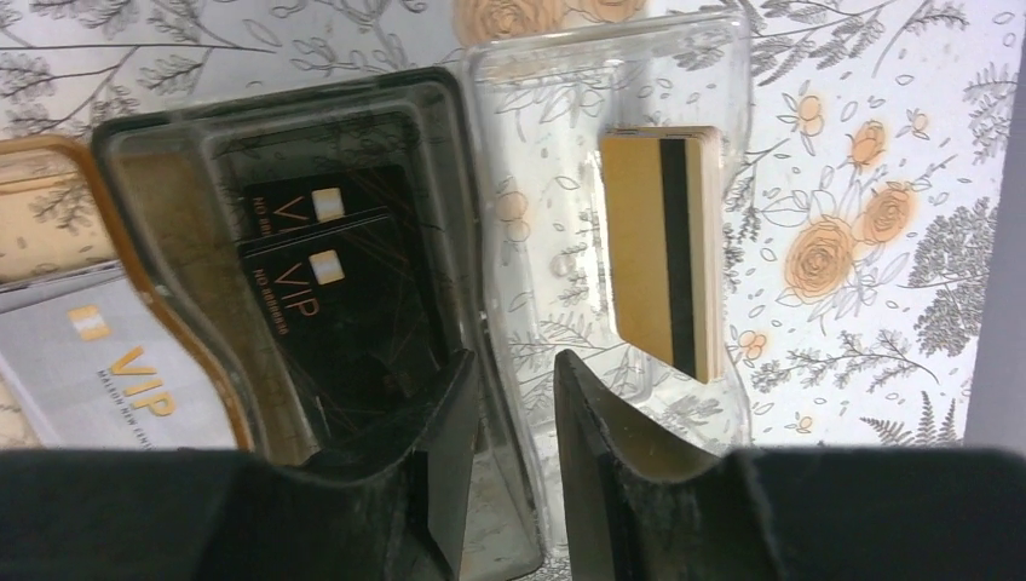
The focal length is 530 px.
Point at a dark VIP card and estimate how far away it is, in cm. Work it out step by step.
Pixel: (333, 281)
Opposite edges: (279, 346), (418, 291)
Size in pixels = sqrt((418 - 279)^2 + (346 - 291)^2) = 149 px
True size: about 5.2 cm
Distance from the camera = focal length * true size / size in pixels = 530 * 5.2 / 149 = 18.5 cm
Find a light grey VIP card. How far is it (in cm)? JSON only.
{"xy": [111, 387], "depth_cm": 17.8}
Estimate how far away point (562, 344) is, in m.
0.23
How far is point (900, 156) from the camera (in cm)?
24.5
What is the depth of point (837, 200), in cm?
24.3
